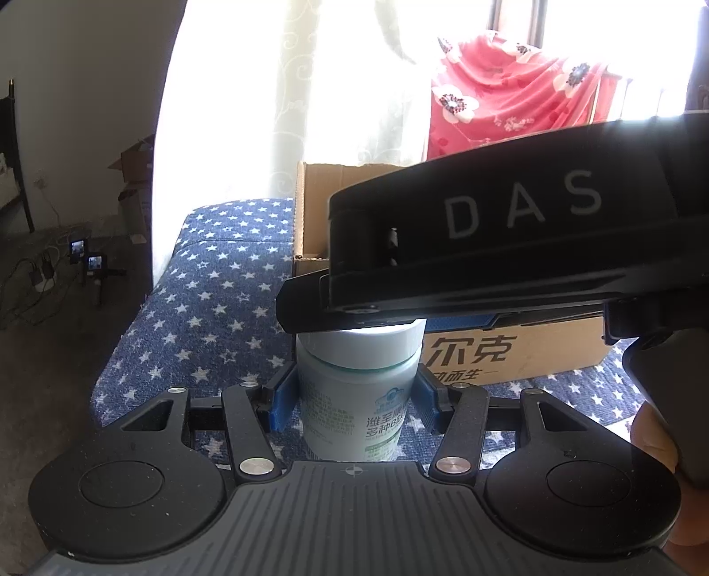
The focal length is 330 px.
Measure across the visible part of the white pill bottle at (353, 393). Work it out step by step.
Physical size ~ 4.2 cm
Opposite edges: (300, 398), (410, 389)
Apparent size = sqrt((410 - 300)**2 + (398 - 389)**2) = 110 px
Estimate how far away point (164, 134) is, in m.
0.27
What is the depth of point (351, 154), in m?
1.05
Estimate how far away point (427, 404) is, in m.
0.11
